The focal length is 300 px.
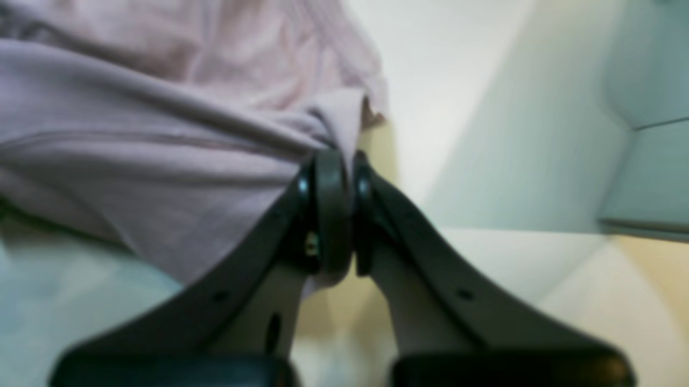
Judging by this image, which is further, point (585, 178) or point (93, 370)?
point (585, 178)

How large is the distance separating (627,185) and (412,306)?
0.978ft

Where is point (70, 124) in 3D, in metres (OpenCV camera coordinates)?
(-0.126, -0.032, 0.133)

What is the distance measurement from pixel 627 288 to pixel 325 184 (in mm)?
332

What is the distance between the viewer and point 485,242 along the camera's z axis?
23.3 centimetres

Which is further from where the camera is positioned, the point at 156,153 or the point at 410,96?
the point at 410,96

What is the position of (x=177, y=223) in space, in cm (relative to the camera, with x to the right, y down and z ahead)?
(-8.5, 1.5, 14.9)

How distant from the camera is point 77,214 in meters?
0.15

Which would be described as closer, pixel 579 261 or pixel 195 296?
pixel 195 296

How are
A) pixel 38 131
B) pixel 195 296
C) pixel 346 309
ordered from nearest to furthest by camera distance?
pixel 195 296, pixel 38 131, pixel 346 309

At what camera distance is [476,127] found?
0.764ft

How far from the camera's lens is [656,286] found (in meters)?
0.28

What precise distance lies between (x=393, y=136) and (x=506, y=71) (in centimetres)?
11.4

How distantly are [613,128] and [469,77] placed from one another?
15.3cm

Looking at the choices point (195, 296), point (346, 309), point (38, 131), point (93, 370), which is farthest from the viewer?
point (346, 309)

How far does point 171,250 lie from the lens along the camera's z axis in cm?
15.3

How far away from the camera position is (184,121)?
0.472 feet

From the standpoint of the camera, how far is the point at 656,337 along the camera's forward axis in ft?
0.91

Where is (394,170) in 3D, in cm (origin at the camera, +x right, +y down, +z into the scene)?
(3.6, -1.7, 21.7)

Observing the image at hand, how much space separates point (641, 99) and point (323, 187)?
13.74 inches

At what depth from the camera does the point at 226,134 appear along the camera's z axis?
0.15 meters

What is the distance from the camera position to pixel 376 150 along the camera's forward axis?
8.41 inches

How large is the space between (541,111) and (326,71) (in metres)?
0.19
